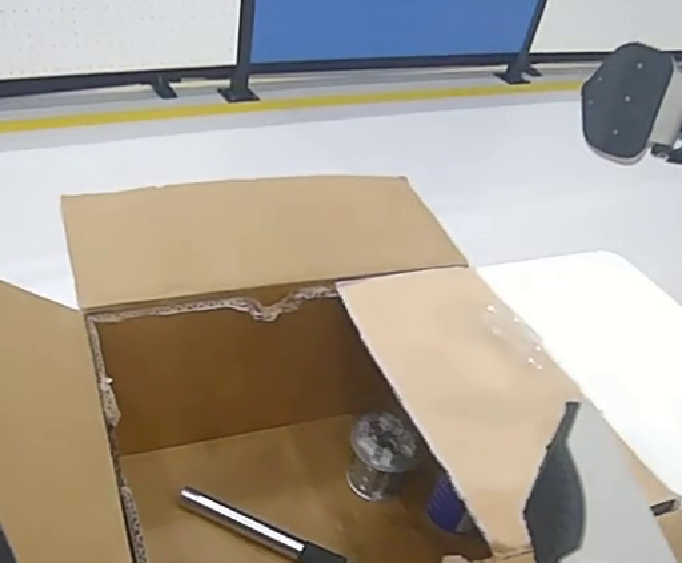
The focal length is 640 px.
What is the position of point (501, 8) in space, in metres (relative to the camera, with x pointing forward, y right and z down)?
(3.061, 0.685, -1.182)

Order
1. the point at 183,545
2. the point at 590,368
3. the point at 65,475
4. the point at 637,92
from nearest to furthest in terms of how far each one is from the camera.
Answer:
1. the point at 65,475
2. the point at 637,92
3. the point at 183,545
4. the point at 590,368

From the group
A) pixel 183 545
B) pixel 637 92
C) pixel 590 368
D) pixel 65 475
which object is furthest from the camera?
pixel 590 368

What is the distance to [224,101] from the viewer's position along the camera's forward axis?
2614 millimetres

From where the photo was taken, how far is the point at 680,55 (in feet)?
12.412

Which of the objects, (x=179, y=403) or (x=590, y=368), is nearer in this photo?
(x=179, y=403)

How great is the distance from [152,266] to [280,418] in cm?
18.6

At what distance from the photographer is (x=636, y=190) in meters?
2.569

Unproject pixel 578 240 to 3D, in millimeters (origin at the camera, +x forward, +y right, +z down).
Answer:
(2198, 755, -124)

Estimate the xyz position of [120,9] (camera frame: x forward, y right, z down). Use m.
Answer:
(2.255, -0.766, -0.947)

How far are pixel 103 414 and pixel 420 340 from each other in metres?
0.221

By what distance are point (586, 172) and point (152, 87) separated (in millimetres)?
1715

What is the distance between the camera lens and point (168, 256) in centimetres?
45.6

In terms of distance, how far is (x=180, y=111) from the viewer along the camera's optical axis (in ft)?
8.173

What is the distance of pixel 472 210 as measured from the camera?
2.237 m

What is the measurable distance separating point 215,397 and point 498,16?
2.971 m

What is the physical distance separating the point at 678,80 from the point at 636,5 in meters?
3.506

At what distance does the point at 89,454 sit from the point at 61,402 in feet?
0.118

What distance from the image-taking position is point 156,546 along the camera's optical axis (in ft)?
1.436

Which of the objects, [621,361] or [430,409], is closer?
[430,409]

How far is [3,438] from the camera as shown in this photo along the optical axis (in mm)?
273

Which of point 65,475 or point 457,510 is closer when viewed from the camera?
point 65,475

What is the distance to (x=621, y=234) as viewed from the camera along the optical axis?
227.7cm
